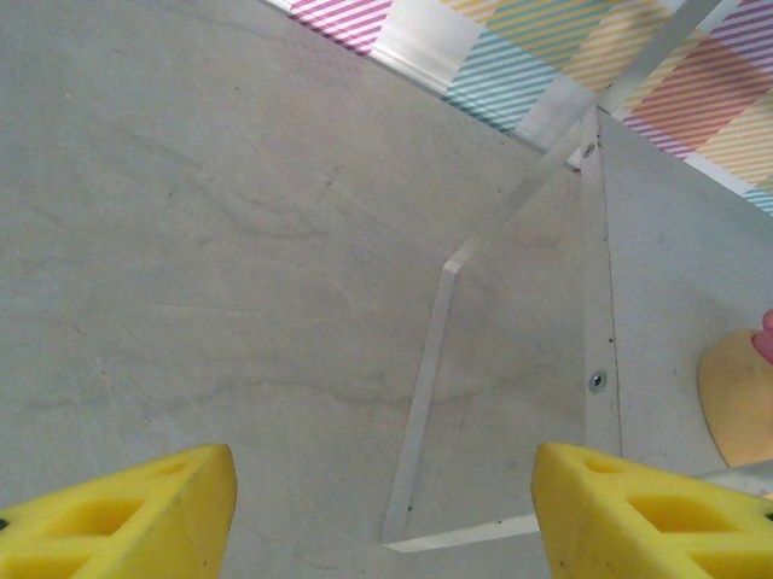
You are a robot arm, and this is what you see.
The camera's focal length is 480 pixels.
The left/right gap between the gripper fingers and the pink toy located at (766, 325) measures 0.130 metres to the right.
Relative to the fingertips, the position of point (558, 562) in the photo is lower.
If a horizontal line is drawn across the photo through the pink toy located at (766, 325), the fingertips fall below it.
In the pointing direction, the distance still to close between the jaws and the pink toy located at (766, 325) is 0.069 metres.
